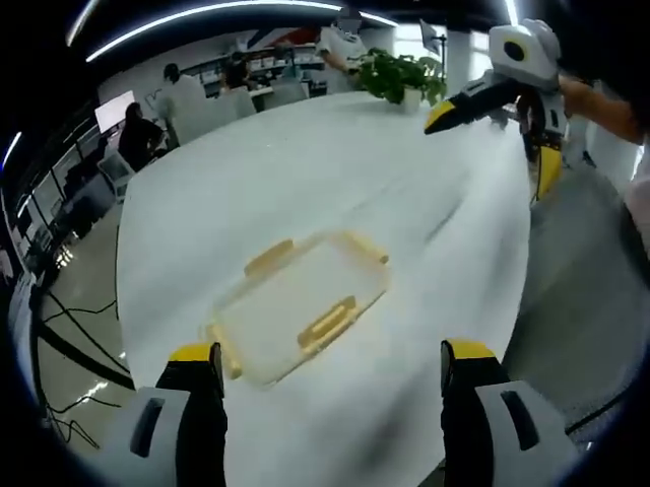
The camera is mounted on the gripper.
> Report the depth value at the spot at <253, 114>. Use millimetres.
956 millimetres
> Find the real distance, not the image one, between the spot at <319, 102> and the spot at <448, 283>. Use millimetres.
1093 millimetres
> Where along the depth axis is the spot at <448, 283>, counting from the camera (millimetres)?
209 millimetres
